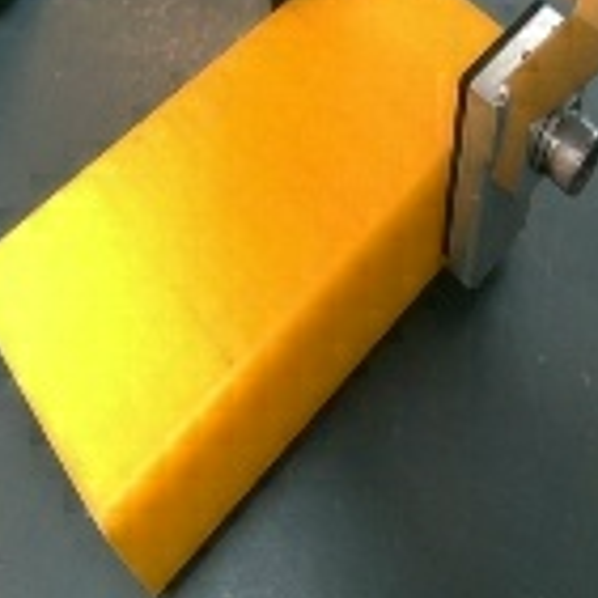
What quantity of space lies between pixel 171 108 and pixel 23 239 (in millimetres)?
35

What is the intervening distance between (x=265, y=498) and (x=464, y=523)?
0.038 m

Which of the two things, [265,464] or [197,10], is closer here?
[265,464]

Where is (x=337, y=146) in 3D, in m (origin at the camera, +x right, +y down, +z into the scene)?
(0.008, -0.023, 0.129)

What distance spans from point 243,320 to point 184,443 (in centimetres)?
1.9

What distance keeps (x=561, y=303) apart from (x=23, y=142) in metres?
0.128

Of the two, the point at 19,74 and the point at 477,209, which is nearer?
the point at 477,209

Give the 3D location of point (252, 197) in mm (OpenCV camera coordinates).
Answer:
(-9, -15, 127)

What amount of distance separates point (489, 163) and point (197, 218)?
5.5 centimetres

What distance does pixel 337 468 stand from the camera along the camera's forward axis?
129 millimetres

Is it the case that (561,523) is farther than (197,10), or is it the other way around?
(197,10)

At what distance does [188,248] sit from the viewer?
0.124 meters

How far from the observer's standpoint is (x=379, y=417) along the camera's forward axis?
5.20 inches

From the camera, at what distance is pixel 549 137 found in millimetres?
110

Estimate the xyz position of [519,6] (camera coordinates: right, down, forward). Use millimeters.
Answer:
(60, -60, 173)

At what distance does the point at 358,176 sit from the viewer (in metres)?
0.126

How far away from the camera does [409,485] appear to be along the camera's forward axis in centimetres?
12.6

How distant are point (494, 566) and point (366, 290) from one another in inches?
1.78

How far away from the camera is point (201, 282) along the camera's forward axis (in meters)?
0.121

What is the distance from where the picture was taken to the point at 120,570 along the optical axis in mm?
124

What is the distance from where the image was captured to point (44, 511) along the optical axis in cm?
12.9
